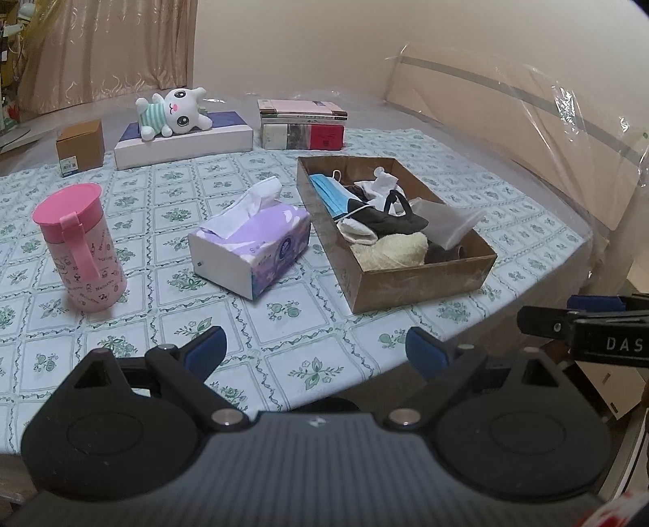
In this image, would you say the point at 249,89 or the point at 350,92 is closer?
the point at 249,89

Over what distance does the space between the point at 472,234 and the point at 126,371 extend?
443 millimetres

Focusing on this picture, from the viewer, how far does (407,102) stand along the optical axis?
5.318ft

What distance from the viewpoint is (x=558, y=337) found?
12.8 cm

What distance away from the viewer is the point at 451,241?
37.3 cm

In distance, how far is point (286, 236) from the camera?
358 millimetres

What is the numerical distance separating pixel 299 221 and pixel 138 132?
593 mm

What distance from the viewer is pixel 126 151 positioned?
1.909 ft

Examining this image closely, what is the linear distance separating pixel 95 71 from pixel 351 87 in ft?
5.868

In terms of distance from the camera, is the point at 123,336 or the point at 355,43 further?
the point at 355,43

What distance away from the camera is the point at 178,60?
159.8 cm

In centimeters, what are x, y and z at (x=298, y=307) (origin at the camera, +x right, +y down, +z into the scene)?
(-2.0, 5.8, 34.6)

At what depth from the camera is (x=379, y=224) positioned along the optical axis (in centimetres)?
37.5

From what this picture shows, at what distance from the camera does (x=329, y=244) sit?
406mm

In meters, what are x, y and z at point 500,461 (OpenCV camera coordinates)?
(0.035, 0.039, 0.039)

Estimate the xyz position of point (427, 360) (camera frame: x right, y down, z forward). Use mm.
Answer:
(46, 43, 113)

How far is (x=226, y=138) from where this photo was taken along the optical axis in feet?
2.234

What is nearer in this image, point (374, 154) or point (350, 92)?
point (374, 154)

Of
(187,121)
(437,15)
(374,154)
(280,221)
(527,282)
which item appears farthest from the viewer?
(437,15)

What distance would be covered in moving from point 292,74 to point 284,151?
0.993 metres

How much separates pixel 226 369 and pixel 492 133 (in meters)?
1.451

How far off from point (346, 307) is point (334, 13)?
5.555ft

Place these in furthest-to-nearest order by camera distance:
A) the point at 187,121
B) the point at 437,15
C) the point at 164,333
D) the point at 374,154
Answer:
the point at 437,15
the point at 374,154
the point at 187,121
the point at 164,333
